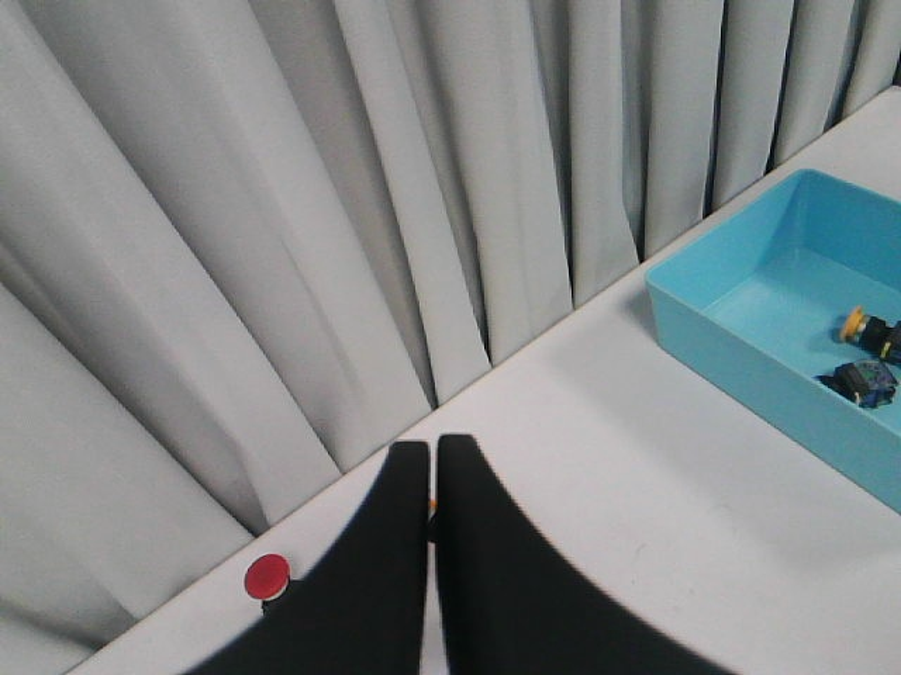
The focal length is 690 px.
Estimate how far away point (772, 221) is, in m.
0.748
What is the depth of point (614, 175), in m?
0.705
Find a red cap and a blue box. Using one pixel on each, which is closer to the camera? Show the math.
Red cap: pixel (268, 577), depth ≈ 56.8 cm
Blue box: pixel (752, 301), depth ≈ 75.0 cm
Compare the depths: 56.8 < 75.0
Closer to the camera: red cap
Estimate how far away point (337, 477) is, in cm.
72.1
